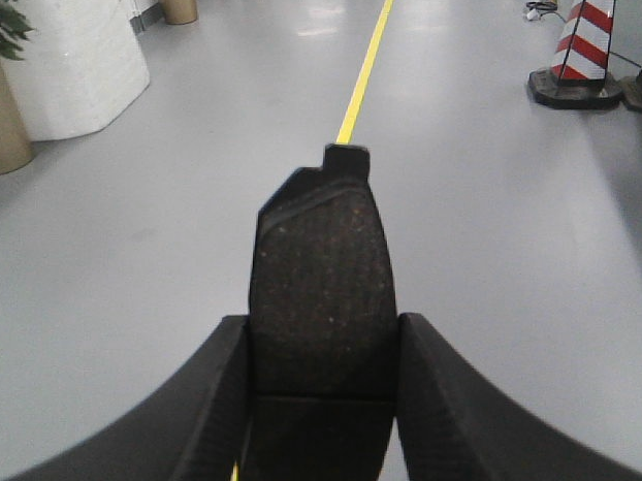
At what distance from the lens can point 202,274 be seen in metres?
1.634

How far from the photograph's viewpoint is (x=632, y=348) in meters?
1.329

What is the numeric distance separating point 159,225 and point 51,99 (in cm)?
99.8

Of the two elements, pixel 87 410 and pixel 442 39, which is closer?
pixel 87 410

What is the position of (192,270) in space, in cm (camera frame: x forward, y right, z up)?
(165.1, -41.4, -9.8)

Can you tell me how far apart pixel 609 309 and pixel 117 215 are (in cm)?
167.4

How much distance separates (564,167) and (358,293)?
82.91 inches

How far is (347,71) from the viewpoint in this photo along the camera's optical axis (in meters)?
2.868

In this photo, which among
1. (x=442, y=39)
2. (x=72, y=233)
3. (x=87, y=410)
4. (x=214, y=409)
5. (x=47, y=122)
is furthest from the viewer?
(x=442, y=39)

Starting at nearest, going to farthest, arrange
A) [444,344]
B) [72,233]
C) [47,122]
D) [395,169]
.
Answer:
[444,344] → [72,233] → [395,169] → [47,122]

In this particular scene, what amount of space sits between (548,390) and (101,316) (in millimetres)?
1239

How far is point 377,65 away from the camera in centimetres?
291.1

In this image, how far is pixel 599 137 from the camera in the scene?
2143 millimetres

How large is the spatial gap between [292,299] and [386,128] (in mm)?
2283

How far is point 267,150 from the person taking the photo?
2234 mm

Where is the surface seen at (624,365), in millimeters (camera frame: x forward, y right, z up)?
(1293, 760, -314)

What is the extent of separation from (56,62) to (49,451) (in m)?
1.725

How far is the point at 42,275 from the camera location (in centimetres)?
170.0

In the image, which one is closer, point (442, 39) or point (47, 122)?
point (47, 122)

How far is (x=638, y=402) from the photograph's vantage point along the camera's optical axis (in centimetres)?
121.5

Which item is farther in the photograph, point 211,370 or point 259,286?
point 259,286

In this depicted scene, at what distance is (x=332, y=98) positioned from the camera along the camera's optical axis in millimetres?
2601

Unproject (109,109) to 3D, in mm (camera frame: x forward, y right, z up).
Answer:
(2541, -1051, 652)
